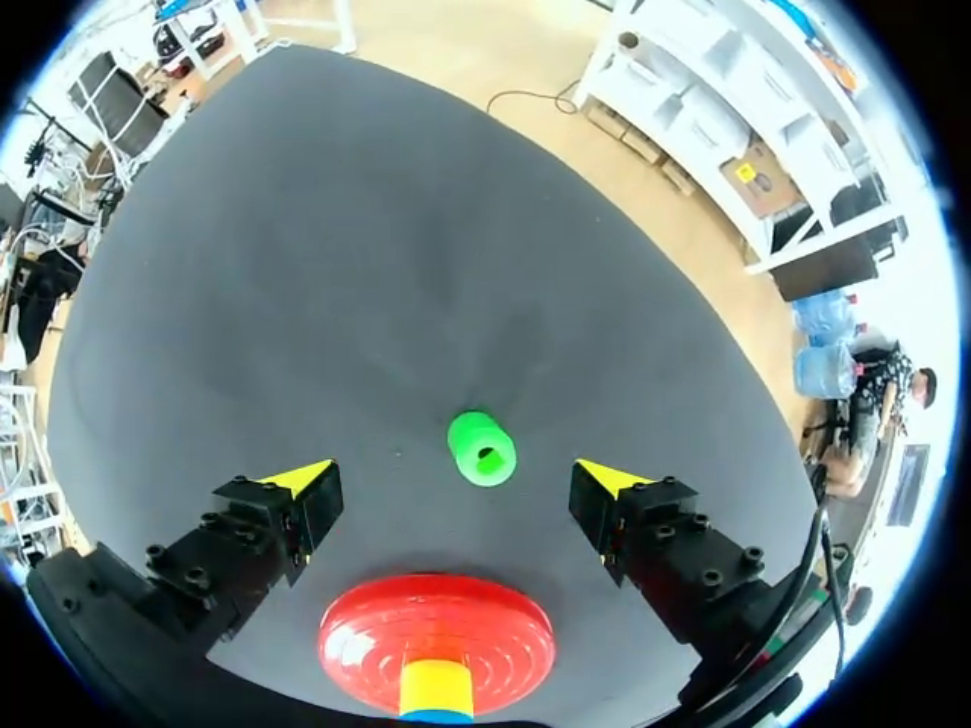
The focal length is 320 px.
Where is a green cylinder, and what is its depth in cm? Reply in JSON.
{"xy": [483, 451], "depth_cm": 12.5}
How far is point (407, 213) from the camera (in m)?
0.177
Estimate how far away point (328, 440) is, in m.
0.163
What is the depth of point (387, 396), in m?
0.168
